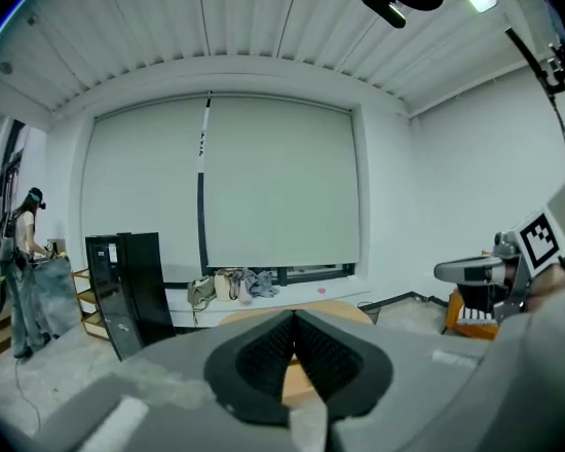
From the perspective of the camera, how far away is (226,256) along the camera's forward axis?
152.5 centimetres

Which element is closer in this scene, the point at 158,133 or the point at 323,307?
the point at 323,307

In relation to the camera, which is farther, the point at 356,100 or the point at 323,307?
the point at 356,100

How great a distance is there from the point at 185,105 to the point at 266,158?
113.9cm

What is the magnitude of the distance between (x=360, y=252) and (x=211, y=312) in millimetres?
1695

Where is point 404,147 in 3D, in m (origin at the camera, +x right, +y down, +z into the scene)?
(1.572, -1.032, 1.562)

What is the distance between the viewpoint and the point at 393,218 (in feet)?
5.092

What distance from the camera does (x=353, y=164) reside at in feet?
5.315

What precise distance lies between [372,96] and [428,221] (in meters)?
1.758

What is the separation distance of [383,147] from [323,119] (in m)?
0.782

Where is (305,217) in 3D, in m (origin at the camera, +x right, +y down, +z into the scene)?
(0.237, -0.090, 1.571)

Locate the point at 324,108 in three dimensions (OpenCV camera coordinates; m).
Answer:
(0.488, -1.412, 1.554)

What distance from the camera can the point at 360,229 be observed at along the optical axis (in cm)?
166.4

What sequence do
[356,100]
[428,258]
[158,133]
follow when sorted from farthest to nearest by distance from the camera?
1. [428,258]
2. [356,100]
3. [158,133]

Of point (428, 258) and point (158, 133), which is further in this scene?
point (428, 258)

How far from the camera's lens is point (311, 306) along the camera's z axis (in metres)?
1.081

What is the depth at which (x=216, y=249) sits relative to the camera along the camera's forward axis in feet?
4.947

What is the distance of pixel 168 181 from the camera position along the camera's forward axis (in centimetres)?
132.7

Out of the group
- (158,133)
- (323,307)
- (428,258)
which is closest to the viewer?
(323,307)

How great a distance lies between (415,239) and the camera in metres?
1.630

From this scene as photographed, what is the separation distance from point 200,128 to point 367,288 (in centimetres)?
249.3

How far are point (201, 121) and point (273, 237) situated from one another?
1.452m

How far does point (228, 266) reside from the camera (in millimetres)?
1537
